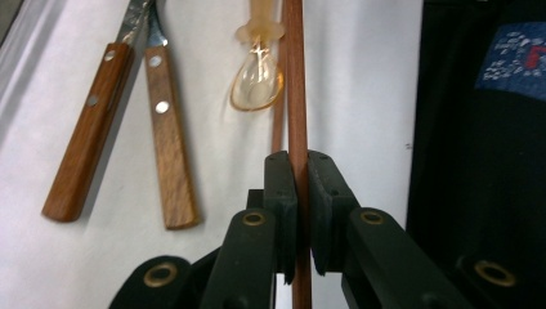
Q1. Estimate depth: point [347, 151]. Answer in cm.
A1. 14.6 cm, roughly.

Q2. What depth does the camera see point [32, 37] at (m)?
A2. The camera is 0.170 m from point [32, 37].

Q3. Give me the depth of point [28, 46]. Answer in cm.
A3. Close to 16.8 cm.

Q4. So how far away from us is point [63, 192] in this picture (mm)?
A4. The depth is 133 mm.

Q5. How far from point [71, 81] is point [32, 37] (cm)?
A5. My estimate is 4.2 cm.

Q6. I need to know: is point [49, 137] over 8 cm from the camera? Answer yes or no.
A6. Yes

